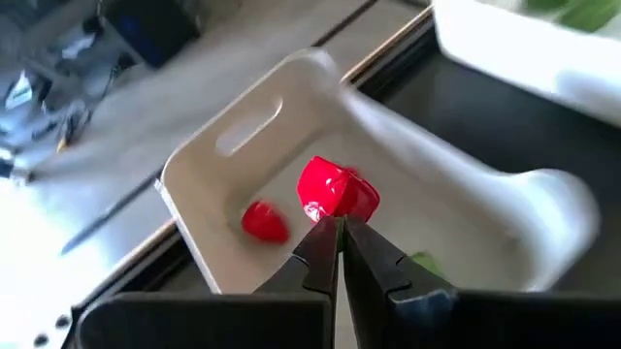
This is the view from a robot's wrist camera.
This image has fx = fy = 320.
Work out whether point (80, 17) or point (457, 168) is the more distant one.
The farther one is point (80, 17).

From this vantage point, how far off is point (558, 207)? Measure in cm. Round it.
Depth: 13 cm.

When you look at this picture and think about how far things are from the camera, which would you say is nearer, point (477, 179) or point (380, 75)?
Point (477, 179) is closer to the camera.

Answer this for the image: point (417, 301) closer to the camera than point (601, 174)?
yep

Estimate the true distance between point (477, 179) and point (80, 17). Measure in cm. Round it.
Close to 291 cm.

